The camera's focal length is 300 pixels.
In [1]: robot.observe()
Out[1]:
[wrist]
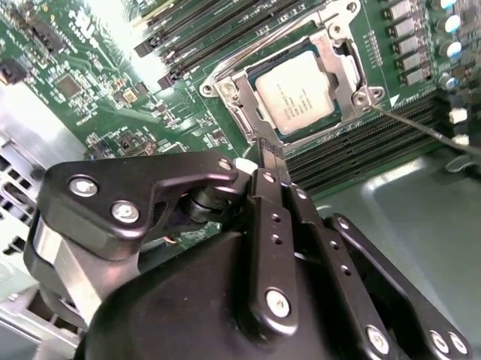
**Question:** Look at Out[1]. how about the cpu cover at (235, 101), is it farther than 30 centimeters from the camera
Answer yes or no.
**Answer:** No.

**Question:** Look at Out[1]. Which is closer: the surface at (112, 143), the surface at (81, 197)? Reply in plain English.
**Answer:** the surface at (81, 197)

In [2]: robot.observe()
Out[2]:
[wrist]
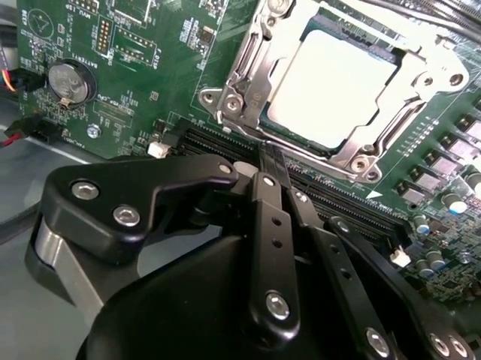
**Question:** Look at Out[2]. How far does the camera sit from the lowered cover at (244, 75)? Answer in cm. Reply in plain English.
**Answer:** 13 centimeters from the camera.

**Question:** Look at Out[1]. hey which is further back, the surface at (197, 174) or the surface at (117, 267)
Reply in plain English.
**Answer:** I'd go with the surface at (197, 174).

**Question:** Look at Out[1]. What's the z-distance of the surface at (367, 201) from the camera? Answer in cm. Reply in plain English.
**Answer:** 22 centimeters or so.

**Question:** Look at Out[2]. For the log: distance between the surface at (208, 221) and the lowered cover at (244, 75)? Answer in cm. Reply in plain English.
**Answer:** approx 7 centimeters

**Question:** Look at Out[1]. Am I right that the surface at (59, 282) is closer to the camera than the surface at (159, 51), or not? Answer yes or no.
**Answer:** Yes.

